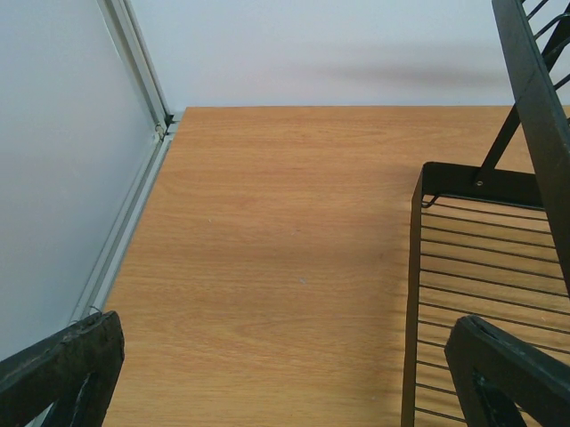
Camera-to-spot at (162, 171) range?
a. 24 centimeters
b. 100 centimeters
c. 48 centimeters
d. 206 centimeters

c.

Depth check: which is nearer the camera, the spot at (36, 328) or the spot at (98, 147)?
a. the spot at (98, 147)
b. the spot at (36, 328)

b.

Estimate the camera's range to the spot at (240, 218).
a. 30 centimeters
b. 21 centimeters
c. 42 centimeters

c.

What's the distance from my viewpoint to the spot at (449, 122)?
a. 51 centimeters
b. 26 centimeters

a.

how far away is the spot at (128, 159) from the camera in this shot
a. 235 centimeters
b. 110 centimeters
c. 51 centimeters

c.

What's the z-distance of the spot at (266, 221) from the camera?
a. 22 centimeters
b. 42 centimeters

b.

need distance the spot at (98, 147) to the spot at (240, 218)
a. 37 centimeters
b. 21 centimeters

b.

